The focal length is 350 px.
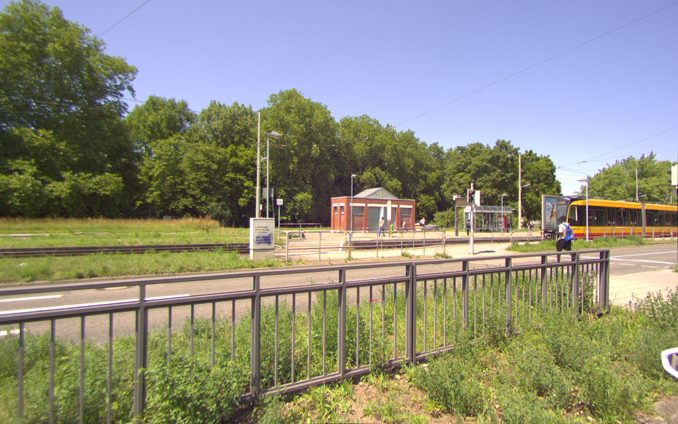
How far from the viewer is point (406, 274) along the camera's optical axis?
9769mm

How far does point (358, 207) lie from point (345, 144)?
119 feet

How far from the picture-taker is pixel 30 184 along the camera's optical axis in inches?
1201

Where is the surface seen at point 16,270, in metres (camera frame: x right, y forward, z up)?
(-7.73, 8.27, -1.27)

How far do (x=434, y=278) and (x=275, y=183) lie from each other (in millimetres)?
47540

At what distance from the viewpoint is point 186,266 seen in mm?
9825

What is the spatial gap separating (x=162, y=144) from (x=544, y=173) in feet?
226

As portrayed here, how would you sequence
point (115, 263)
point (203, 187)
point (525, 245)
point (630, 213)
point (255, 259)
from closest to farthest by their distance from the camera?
point (115, 263) → point (255, 259) → point (525, 245) → point (630, 213) → point (203, 187)

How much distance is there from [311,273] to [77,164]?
4059cm

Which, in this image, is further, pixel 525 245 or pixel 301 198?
pixel 301 198

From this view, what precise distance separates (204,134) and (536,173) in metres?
60.0

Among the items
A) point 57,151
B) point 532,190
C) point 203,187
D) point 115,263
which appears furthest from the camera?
point 532,190

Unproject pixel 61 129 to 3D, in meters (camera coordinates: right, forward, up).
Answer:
(-28.88, 35.88, 8.39)

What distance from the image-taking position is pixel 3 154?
108 feet

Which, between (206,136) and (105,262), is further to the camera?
(206,136)

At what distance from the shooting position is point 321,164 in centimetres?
6120

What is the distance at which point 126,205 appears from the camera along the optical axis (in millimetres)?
42295

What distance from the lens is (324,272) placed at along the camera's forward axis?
10199mm

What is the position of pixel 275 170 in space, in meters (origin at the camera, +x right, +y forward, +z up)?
(-10.12, 53.33, 6.51)

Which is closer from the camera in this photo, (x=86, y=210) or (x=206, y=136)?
(x=86, y=210)

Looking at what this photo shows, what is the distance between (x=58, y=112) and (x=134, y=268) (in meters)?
43.9

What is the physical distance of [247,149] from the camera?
53881mm

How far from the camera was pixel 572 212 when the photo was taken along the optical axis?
87.7 ft
